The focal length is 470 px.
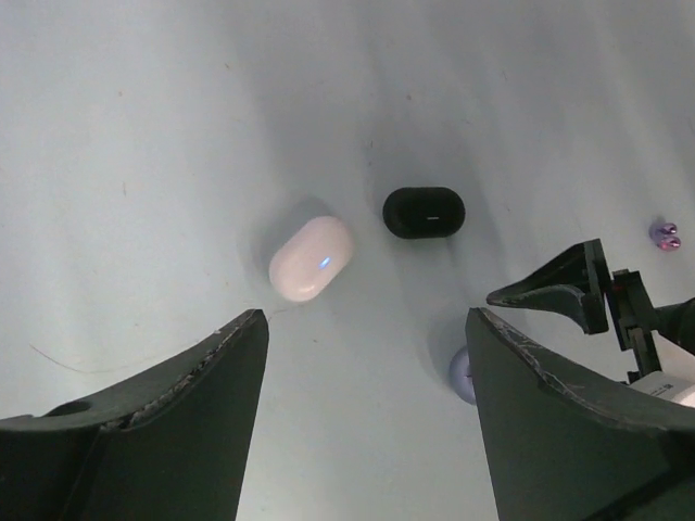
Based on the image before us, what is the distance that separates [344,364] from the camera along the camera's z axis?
1.097ft

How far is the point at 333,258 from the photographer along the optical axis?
0.321 m

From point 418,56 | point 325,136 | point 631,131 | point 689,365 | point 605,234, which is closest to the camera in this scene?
point 689,365

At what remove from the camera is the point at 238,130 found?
0.340 m

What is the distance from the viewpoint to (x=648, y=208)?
44.8 cm

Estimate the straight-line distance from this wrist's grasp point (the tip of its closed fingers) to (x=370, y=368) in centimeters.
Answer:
19.9

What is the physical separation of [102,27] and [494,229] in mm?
327

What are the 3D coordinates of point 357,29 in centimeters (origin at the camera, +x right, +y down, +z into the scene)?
(0.9, -19.0, 38.4)

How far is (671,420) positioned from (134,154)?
329 millimetres

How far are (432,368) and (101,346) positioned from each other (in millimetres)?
226

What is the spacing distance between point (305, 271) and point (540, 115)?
0.906ft

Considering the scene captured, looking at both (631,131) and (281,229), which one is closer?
(281,229)

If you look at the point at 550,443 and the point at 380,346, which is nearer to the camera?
the point at 550,443

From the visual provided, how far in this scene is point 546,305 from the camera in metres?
0.282

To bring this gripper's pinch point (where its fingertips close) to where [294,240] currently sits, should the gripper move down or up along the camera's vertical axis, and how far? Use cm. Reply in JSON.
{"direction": "up", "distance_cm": 3.3}

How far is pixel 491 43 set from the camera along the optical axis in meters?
0.423

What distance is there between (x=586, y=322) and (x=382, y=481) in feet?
0.604

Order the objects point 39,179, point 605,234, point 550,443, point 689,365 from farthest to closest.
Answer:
point 605,234
point 39,179
point 689,365
point 550,443

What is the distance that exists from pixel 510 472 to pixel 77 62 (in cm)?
35.3

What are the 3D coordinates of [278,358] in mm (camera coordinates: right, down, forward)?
(-47, 67, 321)

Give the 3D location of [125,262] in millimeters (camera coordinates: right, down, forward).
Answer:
(-141, 1, 304)

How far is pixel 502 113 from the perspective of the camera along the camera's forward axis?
413 millimetres

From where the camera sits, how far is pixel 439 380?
0.353 m

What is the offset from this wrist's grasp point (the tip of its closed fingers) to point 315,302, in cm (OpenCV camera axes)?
(-2.9, 1.1, 18.6)

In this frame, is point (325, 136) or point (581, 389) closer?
point (581, 389)

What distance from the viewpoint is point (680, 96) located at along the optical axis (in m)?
0.490

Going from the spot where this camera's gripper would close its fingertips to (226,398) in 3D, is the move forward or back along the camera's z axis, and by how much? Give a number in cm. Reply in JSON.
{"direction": "back", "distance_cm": 4.1}
